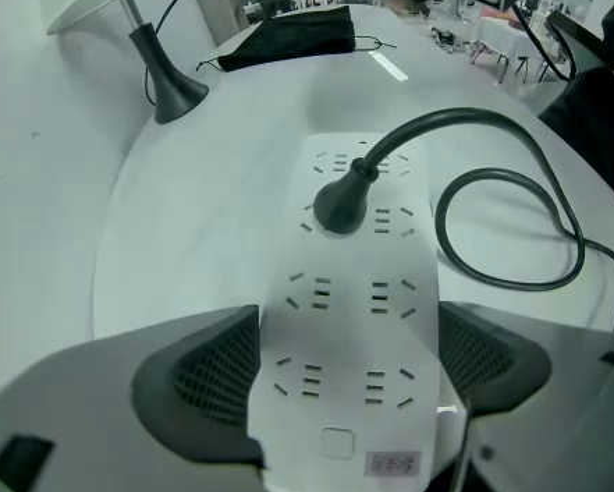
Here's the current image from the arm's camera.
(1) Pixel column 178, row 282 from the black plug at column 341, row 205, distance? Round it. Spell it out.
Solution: Fourteen centimetres
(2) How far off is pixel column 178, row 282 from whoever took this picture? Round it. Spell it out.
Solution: Sixteen centimetres
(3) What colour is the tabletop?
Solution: White
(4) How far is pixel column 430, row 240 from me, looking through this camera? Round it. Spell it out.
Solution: Ten centimetres
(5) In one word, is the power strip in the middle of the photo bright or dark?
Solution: Bright
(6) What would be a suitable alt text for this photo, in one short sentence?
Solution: A gripper holds a power strip with a plug in it on a table.
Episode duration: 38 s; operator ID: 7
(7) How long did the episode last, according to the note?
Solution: 38 s
